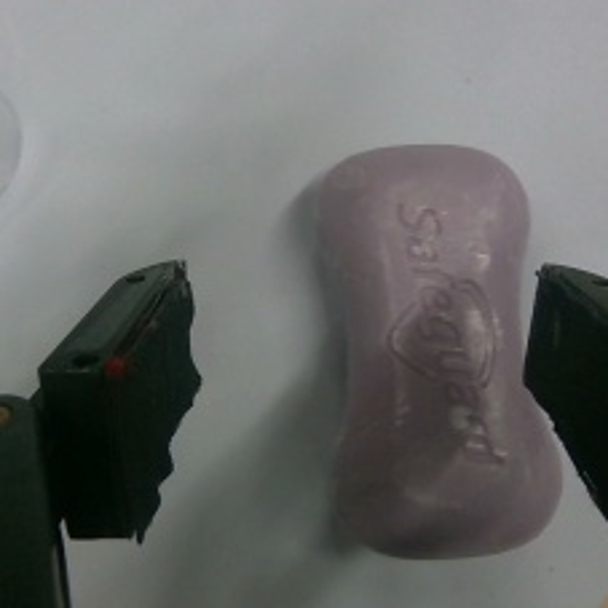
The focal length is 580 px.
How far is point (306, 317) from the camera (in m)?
0.152
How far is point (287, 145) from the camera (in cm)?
16.1
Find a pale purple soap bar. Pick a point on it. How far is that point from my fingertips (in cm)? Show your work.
Where the fingertips would meet: at (360, 320), depth ≈ 11.2 cm
Pale purple soap bar: at (448, 467), depth ≈ 11.5 cm
Ahead = object depth - fingertip depth = 11.5 - 11.2 = 0.3 cm
Right of the fingertips ≈ 1.8 cm
Down from the fingertips ≈ 2.9 cm
Straight-line distance = √(ahead² + right² + down²) = √(0.3² + 1.8² + 2.9²) = 3.4 cm
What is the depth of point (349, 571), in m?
0.140
